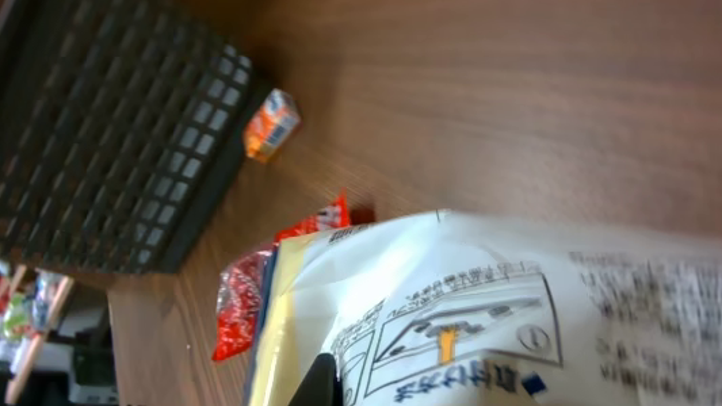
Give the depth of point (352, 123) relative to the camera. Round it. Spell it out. Sixteen inches
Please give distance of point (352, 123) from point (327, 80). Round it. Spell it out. Four inches
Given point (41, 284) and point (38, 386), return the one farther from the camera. Point (38, 386)
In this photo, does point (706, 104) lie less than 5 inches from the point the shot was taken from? No
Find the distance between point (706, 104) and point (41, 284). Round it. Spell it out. Eighty-seven inches
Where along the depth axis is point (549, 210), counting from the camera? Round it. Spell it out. Ten inches
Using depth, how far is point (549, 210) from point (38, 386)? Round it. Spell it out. One hundred five inches
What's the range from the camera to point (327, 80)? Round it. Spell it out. Nineteen inches
